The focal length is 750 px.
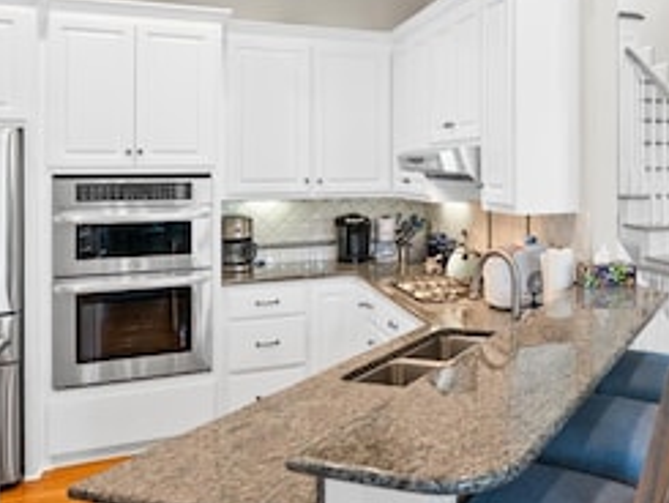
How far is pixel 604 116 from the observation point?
10.4 ft

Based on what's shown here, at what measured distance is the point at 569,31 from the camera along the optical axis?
126 inches

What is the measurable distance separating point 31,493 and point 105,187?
1.56 meters

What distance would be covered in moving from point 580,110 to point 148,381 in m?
2.83

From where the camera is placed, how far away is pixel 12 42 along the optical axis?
14.3ft

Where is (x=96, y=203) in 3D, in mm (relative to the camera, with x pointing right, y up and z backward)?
(-1190, 279, -4525)

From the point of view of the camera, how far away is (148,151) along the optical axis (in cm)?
460

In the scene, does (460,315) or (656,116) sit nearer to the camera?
(460,315)

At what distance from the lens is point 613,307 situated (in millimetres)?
2795

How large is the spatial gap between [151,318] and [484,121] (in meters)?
2.21

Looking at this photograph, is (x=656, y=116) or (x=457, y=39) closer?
(x=457, y=39)

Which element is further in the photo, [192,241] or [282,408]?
[192,241]

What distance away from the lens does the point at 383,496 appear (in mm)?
1401

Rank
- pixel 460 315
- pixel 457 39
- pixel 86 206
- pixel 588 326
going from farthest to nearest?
pixel 86 206 → pixel 457 39 → pixel 460 315 → pixel 588 326

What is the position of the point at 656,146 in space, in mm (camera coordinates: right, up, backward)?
(2161, 705, -4679)

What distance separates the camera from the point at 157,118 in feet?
15.1

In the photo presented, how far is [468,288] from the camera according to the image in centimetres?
409

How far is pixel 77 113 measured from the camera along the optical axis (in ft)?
14.8

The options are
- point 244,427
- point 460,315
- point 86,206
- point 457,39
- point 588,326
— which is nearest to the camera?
point 244,427

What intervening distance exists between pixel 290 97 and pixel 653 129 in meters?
2.44

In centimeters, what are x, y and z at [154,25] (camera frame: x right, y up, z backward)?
(-94, 128, -456)

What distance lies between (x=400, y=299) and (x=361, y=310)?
0.91 m

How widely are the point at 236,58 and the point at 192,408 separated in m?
2.10
